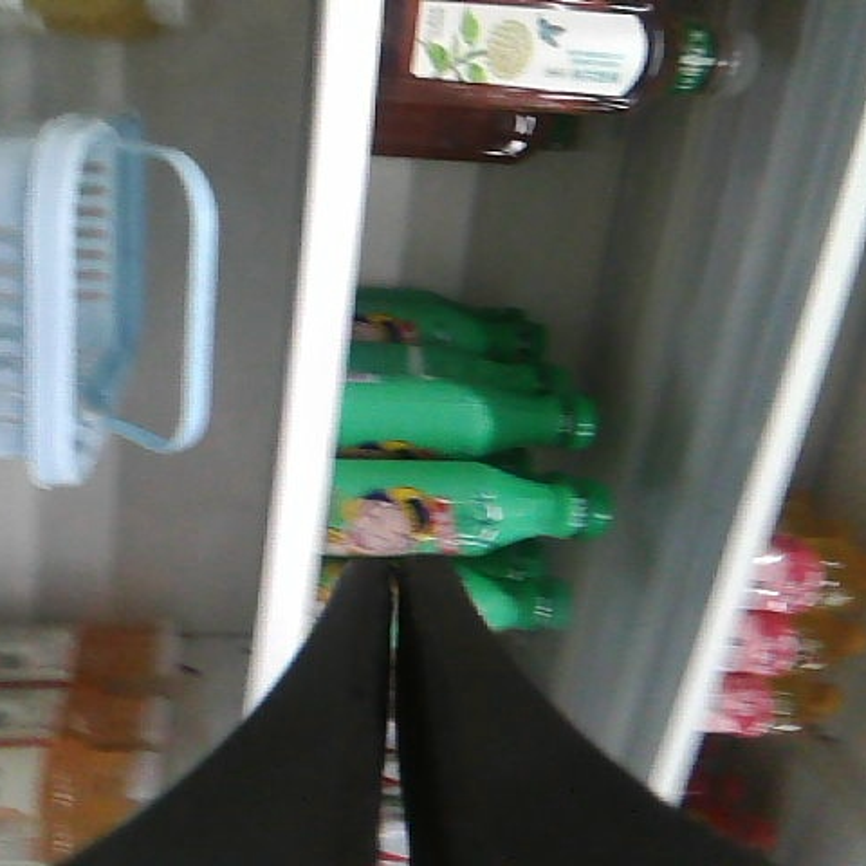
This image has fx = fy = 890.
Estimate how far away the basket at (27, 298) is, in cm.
44.2
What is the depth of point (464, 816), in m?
0.06
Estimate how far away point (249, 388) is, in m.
0.89
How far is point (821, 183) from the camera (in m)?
0.52
